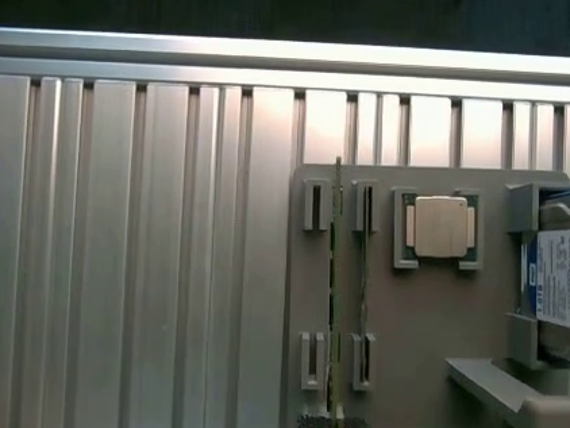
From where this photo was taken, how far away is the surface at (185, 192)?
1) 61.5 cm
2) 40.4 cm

2) 40.4 cm

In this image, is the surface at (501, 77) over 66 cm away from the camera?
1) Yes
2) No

2) No

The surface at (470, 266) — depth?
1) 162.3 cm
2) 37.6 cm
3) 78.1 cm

2) 37.6 cm

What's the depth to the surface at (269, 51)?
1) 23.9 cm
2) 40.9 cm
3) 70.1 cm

2) 40.9 cm

